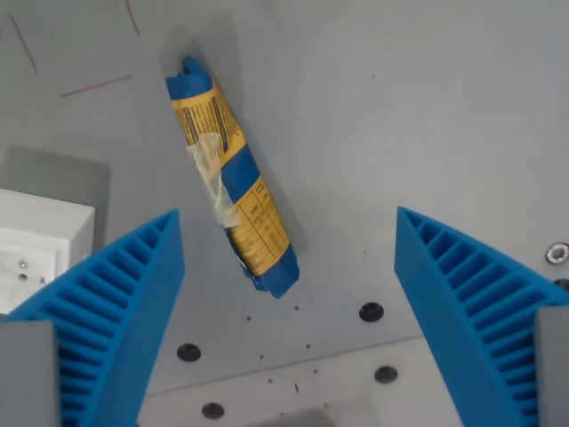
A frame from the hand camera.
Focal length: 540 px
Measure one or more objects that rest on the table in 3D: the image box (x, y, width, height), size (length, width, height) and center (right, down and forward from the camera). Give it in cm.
- blue yellow wrapped package: [166, 57, 134, 241], [14.9, 3.1, 3.6], [-2.8, -1.9, 32.8] cm

